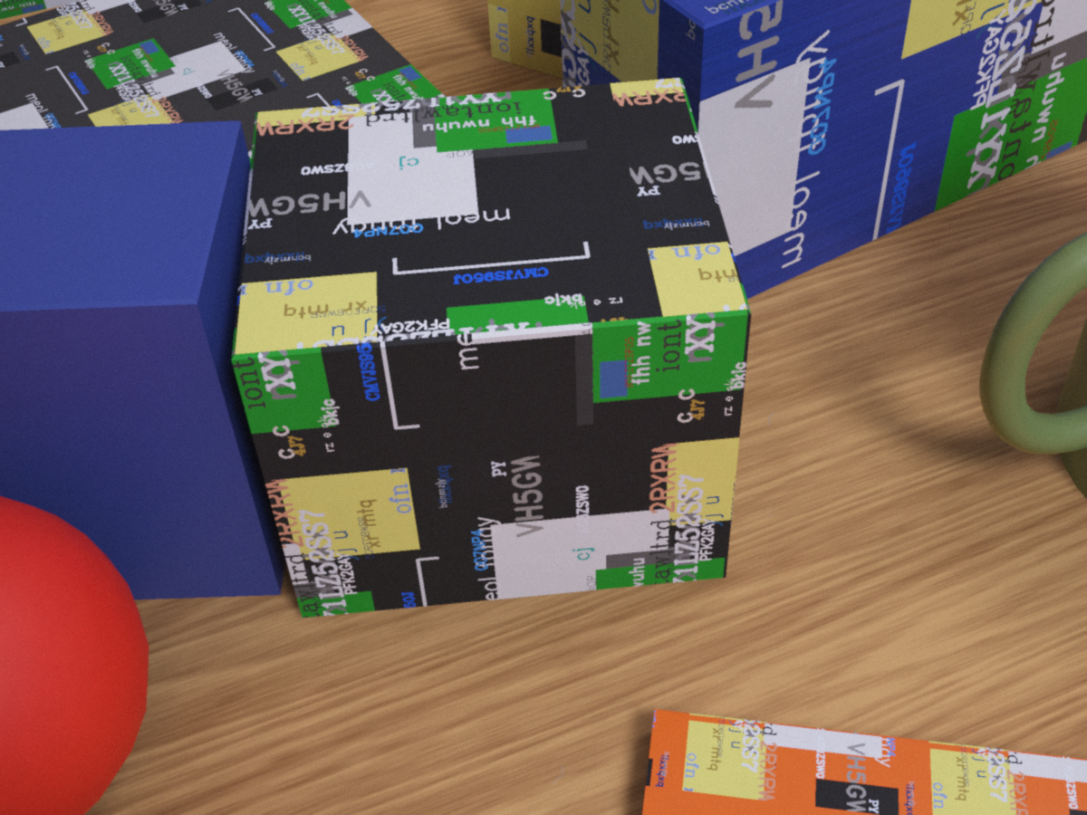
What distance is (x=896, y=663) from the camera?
1.046 ft

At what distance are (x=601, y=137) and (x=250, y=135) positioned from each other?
14.5cm

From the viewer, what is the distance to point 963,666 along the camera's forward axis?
0.32 metres

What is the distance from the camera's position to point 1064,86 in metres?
0.43

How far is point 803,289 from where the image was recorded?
1.349 ft

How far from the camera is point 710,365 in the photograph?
0.28m

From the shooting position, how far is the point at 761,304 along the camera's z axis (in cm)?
40.7

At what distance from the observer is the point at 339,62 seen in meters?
0.45

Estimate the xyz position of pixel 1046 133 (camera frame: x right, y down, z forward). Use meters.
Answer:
(0.161, -0.088, 0.441)

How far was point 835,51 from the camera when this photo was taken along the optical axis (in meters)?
0.36

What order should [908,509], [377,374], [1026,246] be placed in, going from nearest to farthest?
[377,374]
[908,509]
[1026,246]

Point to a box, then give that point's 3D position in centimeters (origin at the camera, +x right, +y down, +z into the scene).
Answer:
[491,346], at (-1.0, -1.2, 27.5)

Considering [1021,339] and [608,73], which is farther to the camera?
[608,73]

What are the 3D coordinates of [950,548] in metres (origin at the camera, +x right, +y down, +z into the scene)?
(0.101, 0.035, 0.342)

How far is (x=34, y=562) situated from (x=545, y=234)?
0.12 meters

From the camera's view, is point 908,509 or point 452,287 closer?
point 452,287

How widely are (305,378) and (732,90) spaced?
0.14 m
